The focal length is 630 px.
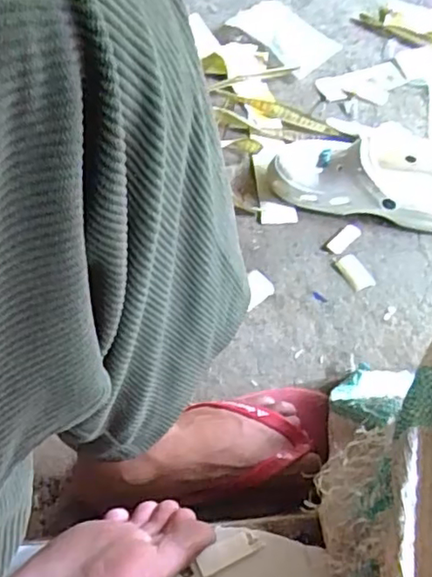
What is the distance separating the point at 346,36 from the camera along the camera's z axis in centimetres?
91.0

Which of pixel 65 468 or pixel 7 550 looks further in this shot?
pixel 65 468

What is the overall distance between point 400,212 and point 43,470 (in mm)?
475

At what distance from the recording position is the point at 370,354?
2.160 ft

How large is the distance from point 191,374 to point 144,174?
0.236m

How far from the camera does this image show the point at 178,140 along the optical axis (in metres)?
0.261

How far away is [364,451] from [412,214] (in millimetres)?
358

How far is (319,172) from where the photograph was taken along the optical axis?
0.736 m

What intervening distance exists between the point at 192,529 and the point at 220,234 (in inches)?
8.72

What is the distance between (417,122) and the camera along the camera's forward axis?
837mm

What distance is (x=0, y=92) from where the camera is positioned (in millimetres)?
173

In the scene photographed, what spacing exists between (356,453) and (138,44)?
0.351 meters

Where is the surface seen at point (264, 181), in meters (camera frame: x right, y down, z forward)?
(0.062, -0.134, 0.794)

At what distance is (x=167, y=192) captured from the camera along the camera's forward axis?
0.889 feet

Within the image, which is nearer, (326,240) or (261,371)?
(261,371)

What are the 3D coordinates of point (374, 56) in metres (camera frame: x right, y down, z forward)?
(0.224, -0.326, 0.894)

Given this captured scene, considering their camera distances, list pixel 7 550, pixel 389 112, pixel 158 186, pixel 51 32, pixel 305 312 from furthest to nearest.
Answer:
1. pixel 389 112
2. pixel 305 312
3. pixel 7 550
4. pixel 158 186
5. pixel 51 32

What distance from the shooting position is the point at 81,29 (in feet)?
0.593

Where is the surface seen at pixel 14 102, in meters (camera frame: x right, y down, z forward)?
(-0.054, -0.050, 0.177)

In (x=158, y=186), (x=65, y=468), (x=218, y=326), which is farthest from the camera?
(x=65, y=468)

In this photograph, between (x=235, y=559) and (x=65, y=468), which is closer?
(x=235, y=559)

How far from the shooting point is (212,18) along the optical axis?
0.962 m
